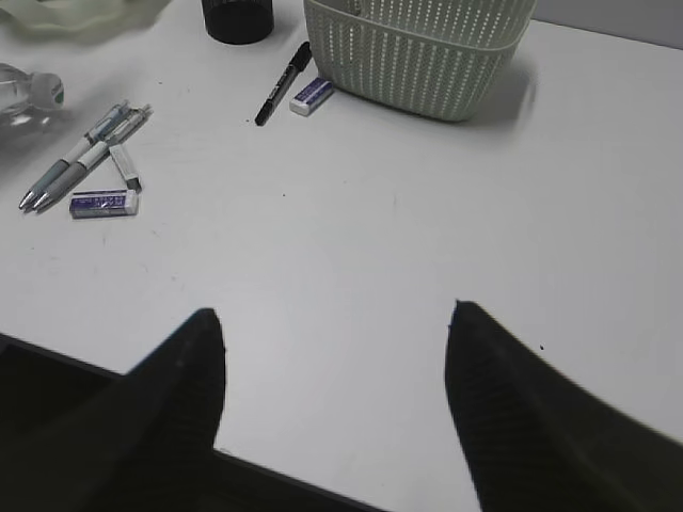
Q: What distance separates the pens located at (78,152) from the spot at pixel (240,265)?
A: Just about 19.2 cm.
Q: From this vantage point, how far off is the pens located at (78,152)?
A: 46.5 cm or so.
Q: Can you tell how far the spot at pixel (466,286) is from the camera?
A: About 39.9 cm.
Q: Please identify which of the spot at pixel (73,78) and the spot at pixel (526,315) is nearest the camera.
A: The spot at pixel (526,315) is closer to the camera.
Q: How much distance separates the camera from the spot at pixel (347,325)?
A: 37.4 cm from the camera.
